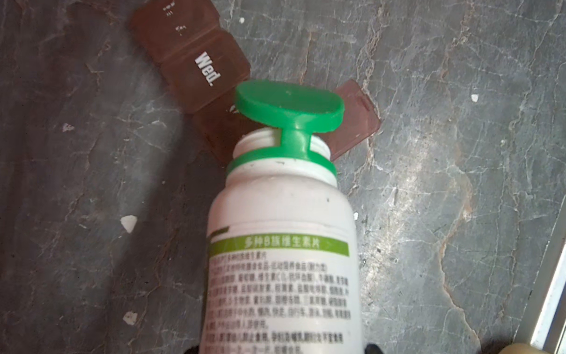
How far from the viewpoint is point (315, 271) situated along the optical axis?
0.265 ft

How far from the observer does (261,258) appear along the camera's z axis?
0.267 ft

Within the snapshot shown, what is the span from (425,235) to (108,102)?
19.7 cm

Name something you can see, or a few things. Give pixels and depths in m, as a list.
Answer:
- white bottle (280, 276): 0.079 m
- containers (205, 66): 0.162 m

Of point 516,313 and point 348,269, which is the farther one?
point 516,313

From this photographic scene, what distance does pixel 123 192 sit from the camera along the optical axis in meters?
0.175

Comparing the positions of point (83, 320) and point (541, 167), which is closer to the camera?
point (83, 320)

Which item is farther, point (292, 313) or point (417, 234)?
point (417, 234)

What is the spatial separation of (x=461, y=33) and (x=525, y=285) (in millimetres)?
150

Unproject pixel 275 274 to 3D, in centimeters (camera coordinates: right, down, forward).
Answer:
(-0.2, 2.3, 7.9)

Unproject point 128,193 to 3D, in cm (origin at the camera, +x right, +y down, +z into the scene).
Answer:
(-8.6, 0.9, 17.5)

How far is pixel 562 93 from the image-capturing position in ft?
0.666

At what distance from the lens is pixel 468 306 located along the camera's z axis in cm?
18.8

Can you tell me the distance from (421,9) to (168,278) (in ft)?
0.696

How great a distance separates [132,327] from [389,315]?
0.145 metres

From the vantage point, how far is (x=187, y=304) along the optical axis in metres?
0.174

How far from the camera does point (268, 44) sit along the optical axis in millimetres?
189

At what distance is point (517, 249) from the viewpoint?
19.3 cm
